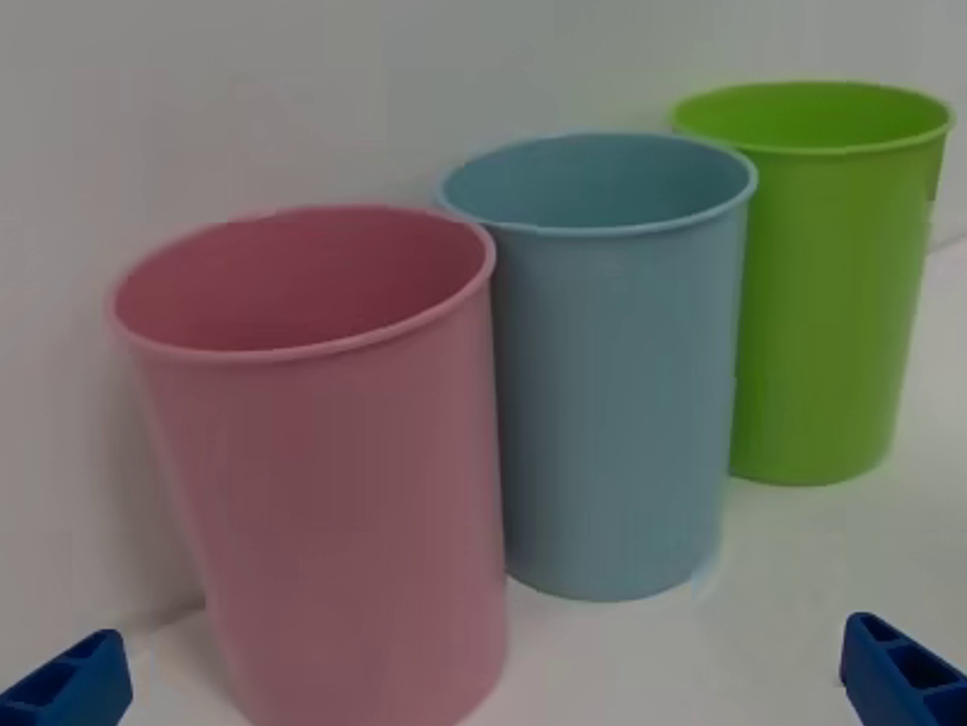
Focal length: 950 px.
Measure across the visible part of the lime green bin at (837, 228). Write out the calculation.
Actual size ~ 26.6 cm
Edge pixels: (813, 83), (813, 482)
Size in the image = 482 - 83 = 399 px
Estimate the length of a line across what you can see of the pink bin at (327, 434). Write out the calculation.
Actual size ~ 14.5 cm
Edge pixels: (173, 488), (496, 478)
Size in the image = sqrt((496 - 173)**2 + (488 - 478)**2) = 323 px
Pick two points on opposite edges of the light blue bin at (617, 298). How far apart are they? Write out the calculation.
Actual size ~ 26.8 cm
Edge pixels: (598, 134), (598, 598)
Size in the image = 598 - 134 = 464 px
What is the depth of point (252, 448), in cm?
36.6
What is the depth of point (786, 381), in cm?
57.7
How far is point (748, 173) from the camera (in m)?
0.48
